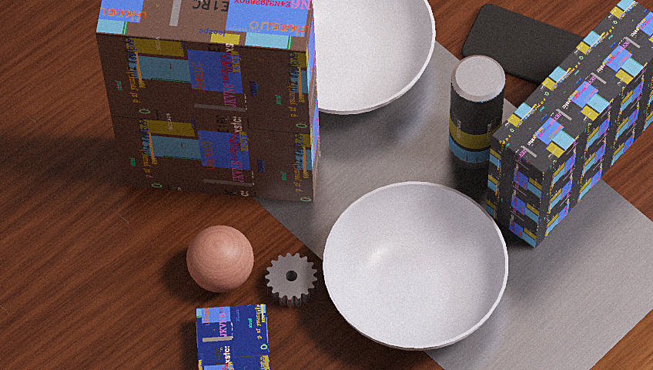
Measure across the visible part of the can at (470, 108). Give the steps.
Actual span ≈ 5.2 cm
Opposite edges: (450, 107), (502, 110)
Span in pixels = √((502 - 450)² + (110 - 107)²) = 52 px
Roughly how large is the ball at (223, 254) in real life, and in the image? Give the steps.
Actual span ≈ 6.5 cm
Opposite edges: (196, 282), (243, 235)
Span in pixels = √((243 - 196)² + (282 - 235)²) = 66 px
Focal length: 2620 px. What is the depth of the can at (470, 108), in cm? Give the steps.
Distance = focal length × actual span / span in pixels = 2620 × 5.2 / 52 = 262.0 cm
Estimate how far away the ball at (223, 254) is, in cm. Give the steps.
Distance = focal length × actual span / span in pixels = 2620 × 6.5 / 66 = 258.0 cm
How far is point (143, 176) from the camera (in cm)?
265.2
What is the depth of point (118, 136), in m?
2.58
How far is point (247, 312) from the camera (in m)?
2.57
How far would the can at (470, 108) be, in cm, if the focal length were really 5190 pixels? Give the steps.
Distance = focal length × actual span / span in pixels = 5190 × 5.2 / 52 = 519.0 cm
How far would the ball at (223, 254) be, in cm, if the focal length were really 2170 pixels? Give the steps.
Distance = focal length × actual span / span in pixels = 2170 × 6.5 / 66 = 213.7 cm
